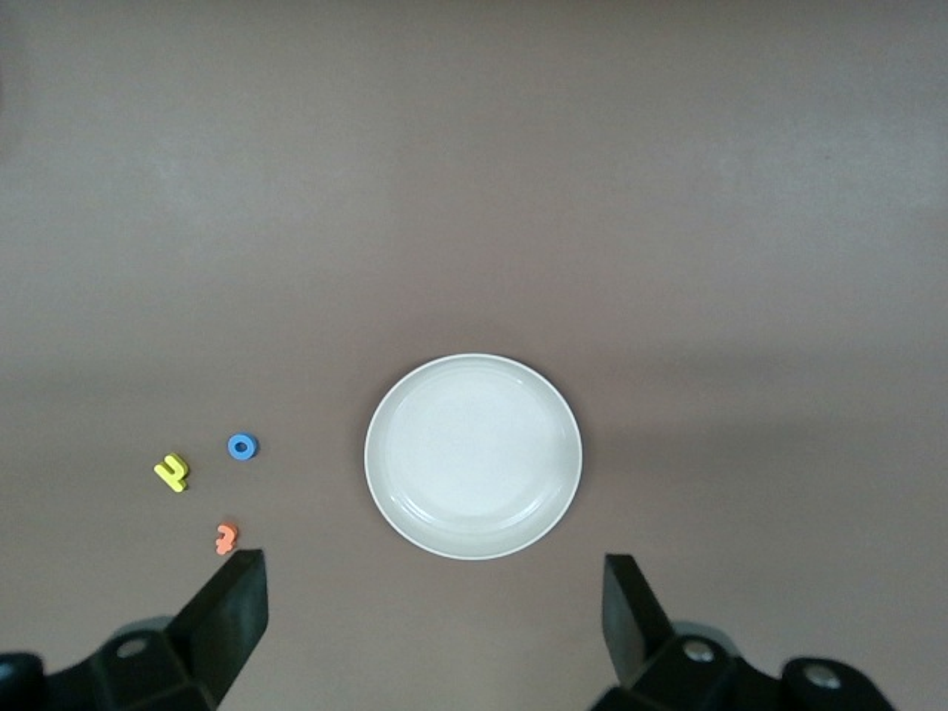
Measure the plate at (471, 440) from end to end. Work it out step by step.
Real size ≈ 19.8 cm
Endpoints: (365, 456), (581, 456)
Apparent size = 581 - 365 = 216 px
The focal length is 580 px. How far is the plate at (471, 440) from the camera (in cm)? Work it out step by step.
Depth = focal length * real size / apparent size = 580 * 19.8 / 216 = 53.2 cm
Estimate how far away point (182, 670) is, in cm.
10.5
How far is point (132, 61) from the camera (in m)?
0.48
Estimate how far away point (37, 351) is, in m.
0.53
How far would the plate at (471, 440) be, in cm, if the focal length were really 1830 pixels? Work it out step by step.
Depth = focal length * real size / apparent size = 1830 * 19.8 / 216 = 167.8 cm
